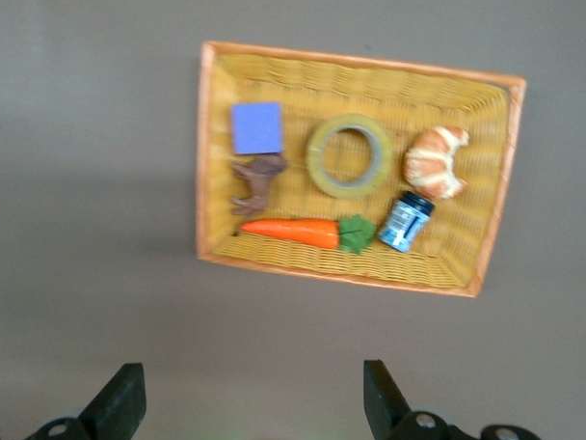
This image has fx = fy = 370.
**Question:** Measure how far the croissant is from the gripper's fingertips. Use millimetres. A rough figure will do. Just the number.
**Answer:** 412

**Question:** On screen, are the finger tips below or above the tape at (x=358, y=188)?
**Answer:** below

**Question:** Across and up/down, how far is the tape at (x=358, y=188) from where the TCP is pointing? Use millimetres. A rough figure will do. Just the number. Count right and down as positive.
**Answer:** (119, -77)

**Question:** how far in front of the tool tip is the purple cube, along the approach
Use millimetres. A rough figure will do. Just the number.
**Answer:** 325

